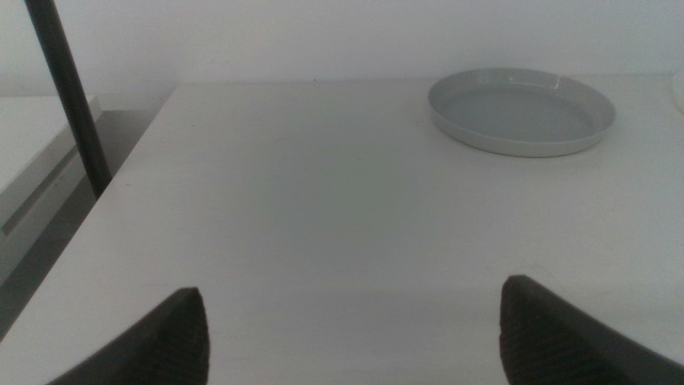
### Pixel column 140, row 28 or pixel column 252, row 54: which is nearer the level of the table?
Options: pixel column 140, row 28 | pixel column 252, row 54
pixel column 252, row 54

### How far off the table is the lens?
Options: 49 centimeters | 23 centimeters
23 centimeters

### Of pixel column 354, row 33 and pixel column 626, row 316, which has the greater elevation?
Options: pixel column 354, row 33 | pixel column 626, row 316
pixel column 354, row 33

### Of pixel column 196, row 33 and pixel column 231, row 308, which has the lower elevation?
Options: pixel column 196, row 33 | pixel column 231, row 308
pixel column 231, row 308

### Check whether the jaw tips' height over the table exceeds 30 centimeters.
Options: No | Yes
No

